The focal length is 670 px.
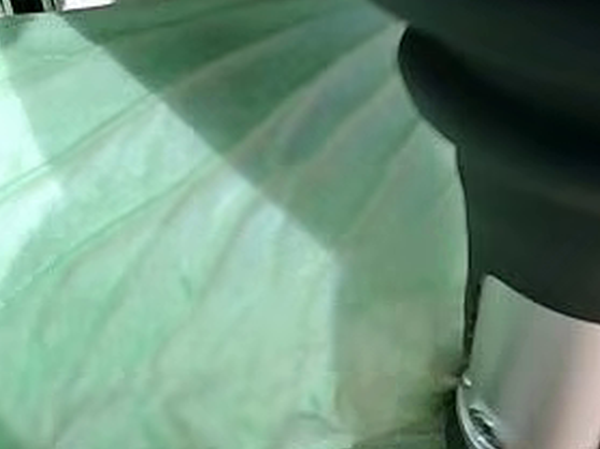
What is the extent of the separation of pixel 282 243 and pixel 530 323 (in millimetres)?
38

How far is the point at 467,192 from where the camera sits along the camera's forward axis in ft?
0.240

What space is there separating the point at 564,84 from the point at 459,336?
0.051 m

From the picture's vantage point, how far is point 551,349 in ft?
0.253

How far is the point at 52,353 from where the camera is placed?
100 mm

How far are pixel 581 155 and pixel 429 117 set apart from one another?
1.4 cm

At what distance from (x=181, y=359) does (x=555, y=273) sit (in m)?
0.055

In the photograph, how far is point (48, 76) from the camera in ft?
0.340

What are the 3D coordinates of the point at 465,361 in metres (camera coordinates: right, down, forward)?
(0.022, 0.019, 0.096)

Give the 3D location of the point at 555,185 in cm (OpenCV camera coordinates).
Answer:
(2.1, -0.3, 6.0)

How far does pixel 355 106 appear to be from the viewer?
0.105 meters

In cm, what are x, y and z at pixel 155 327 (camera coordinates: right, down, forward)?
(-2.2, 1.6, 10.0)

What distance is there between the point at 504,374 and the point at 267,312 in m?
0.034

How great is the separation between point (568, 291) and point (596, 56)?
27mm

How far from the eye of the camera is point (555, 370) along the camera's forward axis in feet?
0.258

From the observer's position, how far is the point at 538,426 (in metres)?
0.085

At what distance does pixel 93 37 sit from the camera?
10.6cm

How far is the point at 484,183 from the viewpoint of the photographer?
6.7cm
